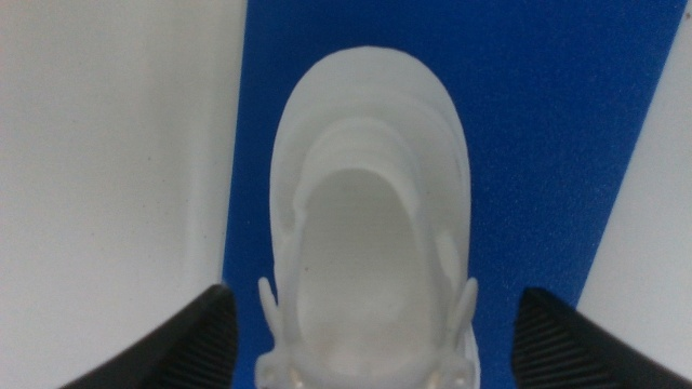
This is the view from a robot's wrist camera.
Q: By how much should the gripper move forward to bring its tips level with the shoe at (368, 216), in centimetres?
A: about 1.9 cm
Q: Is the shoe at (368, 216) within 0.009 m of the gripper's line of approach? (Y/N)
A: N
